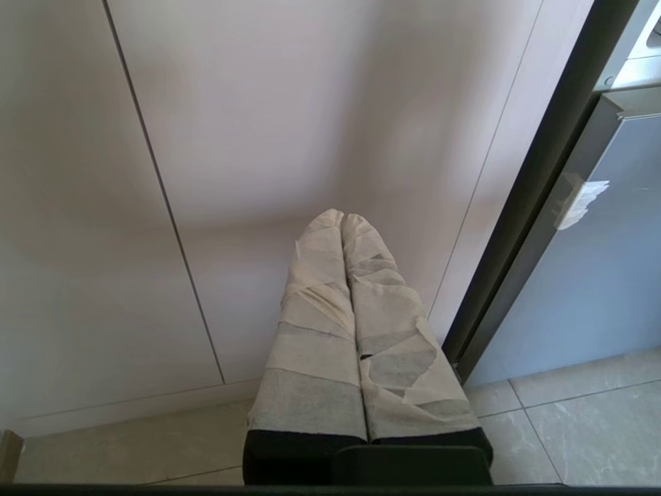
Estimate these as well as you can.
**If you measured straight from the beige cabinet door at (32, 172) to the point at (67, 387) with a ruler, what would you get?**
My estimate is 56 centimetres.

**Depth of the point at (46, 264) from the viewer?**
Roughly 60 centimetres.

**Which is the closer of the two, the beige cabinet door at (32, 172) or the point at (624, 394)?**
the beige cabinet door at (32, 172)

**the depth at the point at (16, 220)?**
54 centimetres.

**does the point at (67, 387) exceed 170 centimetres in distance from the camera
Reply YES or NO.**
NO

